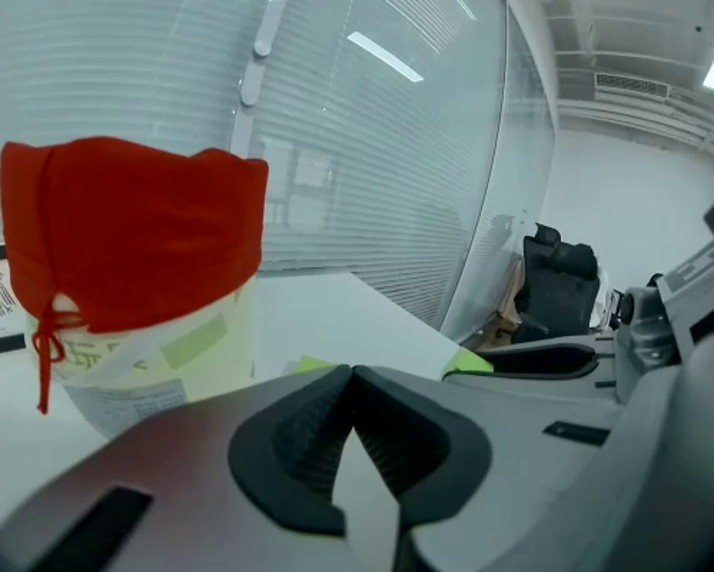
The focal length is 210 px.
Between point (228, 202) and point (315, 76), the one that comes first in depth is point (228, 202).
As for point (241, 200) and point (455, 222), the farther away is point (455, 222).
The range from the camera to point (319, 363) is 227 mm.
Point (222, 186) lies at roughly 79 mm from the camera.
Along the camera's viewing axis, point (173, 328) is 82 mm out.
